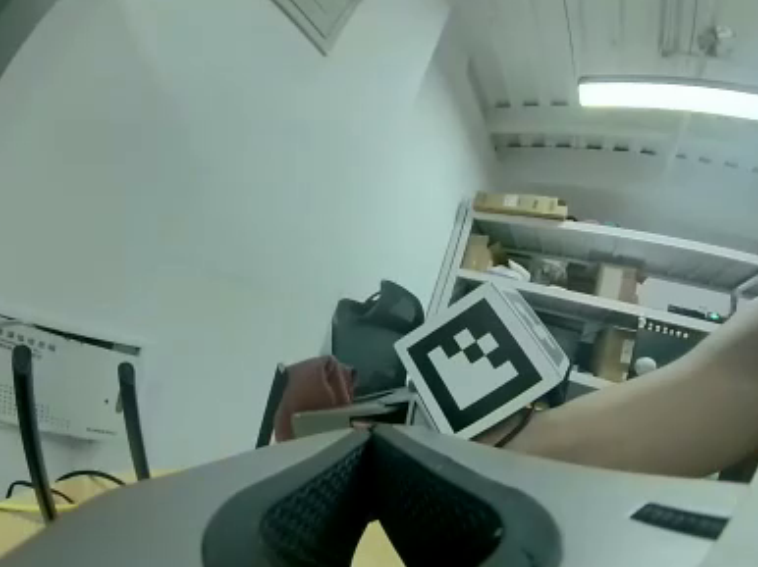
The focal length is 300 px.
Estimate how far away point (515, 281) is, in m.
1.749
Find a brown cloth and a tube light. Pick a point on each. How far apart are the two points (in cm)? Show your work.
Brown cloth: pixel (323, 383), depth: about 21.8 cm
Tube light: pixel (597, 93), depth: about 122.4 cm
Offset in the image plane: about 164.4 cm
Depth offset = 122.4 - 21.8 = 100.6 cm
Total distance = sqrt(offset in the image plane^2 + depth offset^2) = sqrt(164.4^2 + 100.6^2) = 192.7 cm
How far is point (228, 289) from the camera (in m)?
0.605
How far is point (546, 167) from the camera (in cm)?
235.1
